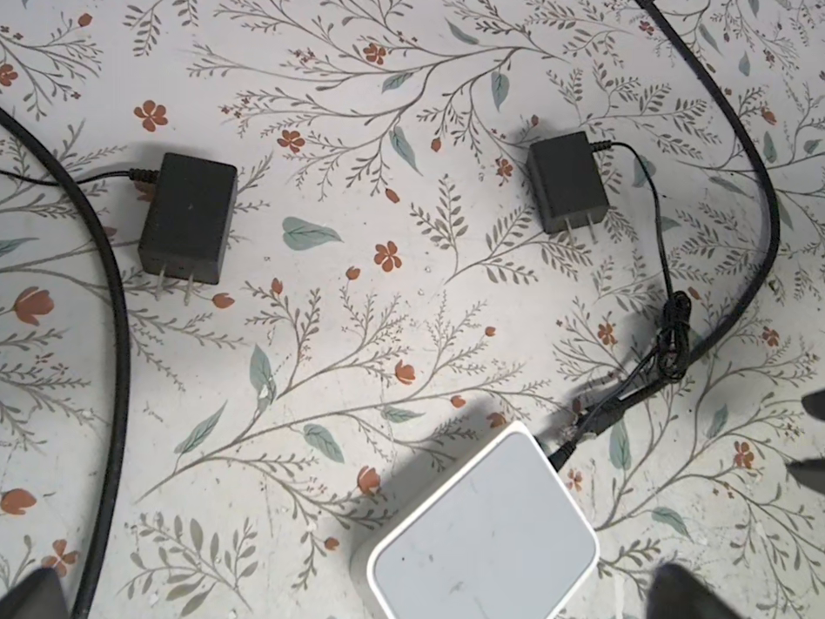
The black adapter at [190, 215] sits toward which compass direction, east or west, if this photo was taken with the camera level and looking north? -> West
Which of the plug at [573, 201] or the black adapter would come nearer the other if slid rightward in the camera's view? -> The black adapter
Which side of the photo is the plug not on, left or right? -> Left
